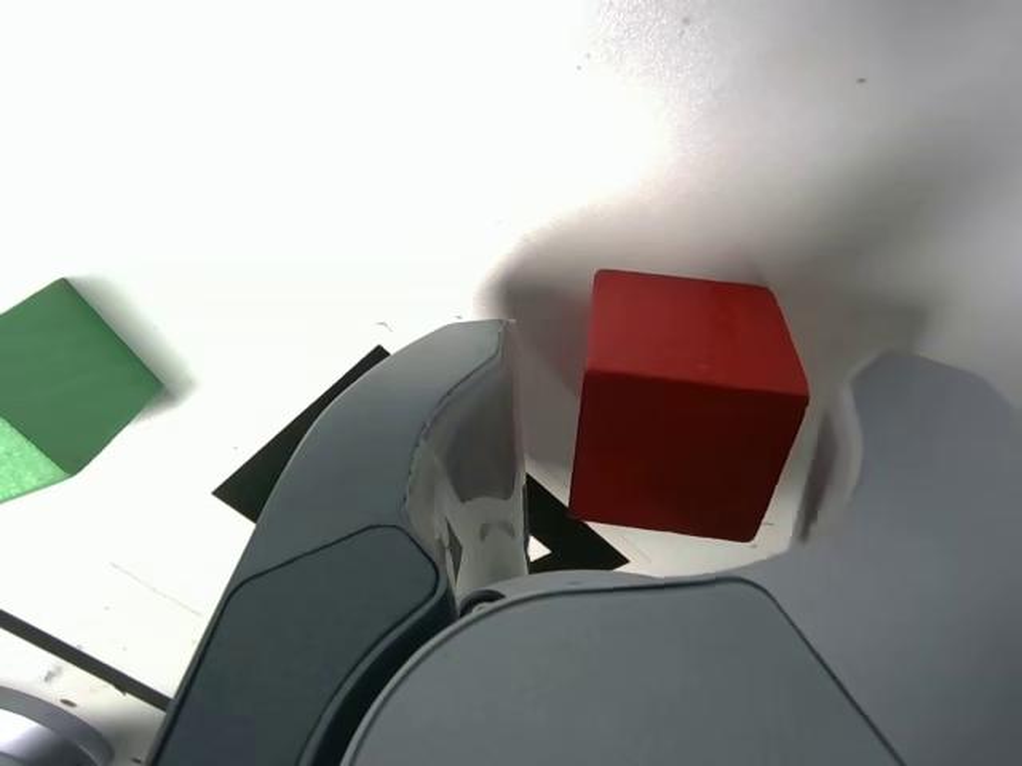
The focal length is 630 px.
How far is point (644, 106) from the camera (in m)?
0.122
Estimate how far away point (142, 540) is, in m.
0.240
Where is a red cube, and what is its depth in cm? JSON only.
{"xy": [693, 386], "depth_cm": 11.0}
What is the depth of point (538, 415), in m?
0.172
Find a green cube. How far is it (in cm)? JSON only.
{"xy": [75, 383], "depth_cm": 16.4}
